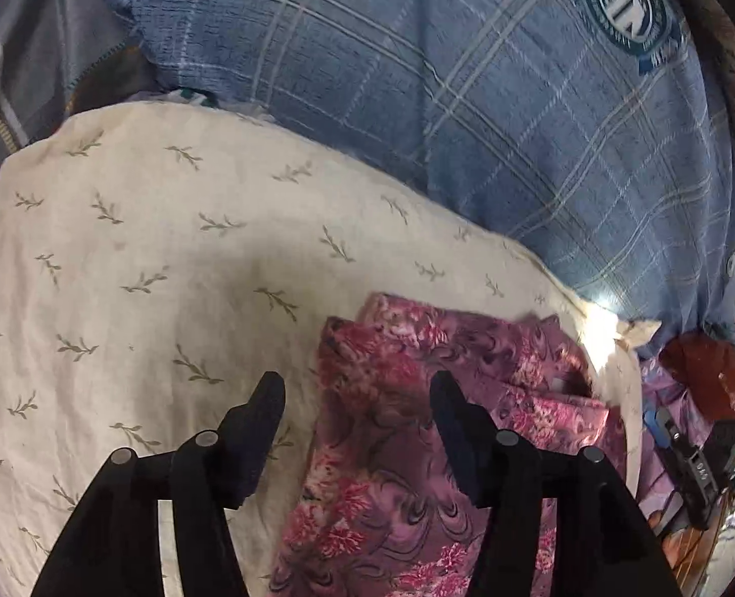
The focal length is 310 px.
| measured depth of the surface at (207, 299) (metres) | 0.131 |
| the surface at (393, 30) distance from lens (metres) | 0.157 |
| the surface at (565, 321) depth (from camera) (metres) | 0.317 |
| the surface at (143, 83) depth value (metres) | 0.143 |
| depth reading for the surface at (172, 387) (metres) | 0.109 |
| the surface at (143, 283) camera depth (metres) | 0.116 |
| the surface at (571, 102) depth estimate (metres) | 0.184 |
